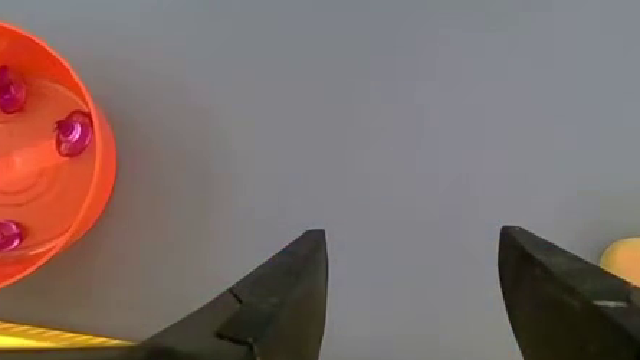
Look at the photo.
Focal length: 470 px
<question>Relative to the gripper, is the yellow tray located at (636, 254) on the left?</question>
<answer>no</answer>
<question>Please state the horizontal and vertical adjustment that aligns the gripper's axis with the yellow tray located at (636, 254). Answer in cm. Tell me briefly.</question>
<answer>It's 12.6cm right and 6.4cm down in the gripper's frame.</answer>
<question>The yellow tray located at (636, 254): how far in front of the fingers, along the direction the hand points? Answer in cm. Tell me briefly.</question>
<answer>Roughly 11.2cm ahead of the tips.</answer>
